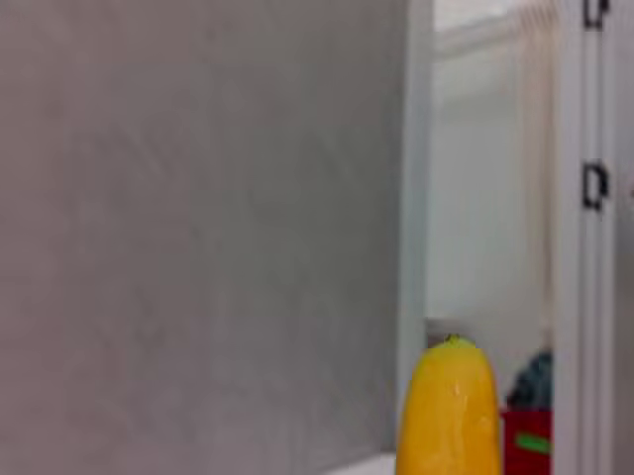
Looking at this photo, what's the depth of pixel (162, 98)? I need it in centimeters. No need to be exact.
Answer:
Looks like 59 cm.
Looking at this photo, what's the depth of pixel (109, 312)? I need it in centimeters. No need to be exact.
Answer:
Looks like 55 cm.
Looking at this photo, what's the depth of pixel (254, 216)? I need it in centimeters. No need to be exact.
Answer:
Looks like 67 cm.
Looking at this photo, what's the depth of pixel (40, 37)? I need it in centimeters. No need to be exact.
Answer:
Looks like 51 cm.
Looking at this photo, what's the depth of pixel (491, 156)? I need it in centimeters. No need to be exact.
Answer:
Looks like 168 cm.
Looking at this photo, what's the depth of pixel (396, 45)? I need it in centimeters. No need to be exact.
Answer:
Looks like 85 cm.
